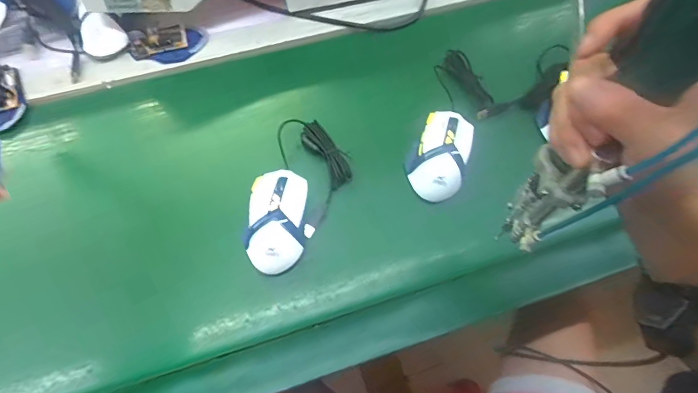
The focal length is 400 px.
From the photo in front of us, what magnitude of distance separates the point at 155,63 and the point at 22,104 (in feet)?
0.612

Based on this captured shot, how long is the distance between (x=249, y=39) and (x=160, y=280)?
386mm

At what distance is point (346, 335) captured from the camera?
446 mm

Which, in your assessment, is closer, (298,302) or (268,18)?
(298,302)

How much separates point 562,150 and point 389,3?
0.487m

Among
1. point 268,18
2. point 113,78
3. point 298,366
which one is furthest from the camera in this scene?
point 268,18

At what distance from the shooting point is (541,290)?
47.2 cm

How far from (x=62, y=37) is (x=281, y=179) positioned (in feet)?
1.478

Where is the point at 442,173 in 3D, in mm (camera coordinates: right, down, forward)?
(114, -28, 488)

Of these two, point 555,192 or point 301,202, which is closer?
point 555,192

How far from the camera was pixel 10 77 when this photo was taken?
0.578m

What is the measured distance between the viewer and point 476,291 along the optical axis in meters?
0.473

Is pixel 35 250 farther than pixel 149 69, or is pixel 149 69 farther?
pixel 149 69

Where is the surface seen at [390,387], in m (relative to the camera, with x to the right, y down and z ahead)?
(0.120, 0.556, 1.165)

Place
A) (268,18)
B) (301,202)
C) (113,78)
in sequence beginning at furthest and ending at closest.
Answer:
(268,18) → (113,78) → (301,202)

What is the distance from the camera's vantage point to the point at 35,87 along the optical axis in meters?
0.582

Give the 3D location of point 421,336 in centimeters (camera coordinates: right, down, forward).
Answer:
(8.1, 15.7, 45.1)

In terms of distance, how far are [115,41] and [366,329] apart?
54.6cm

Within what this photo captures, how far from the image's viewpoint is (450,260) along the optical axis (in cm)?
48.4

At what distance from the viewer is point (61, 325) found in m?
0.447

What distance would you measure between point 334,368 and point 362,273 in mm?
109

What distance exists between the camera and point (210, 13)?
64.7 cm

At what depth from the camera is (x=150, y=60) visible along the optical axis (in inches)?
23.88
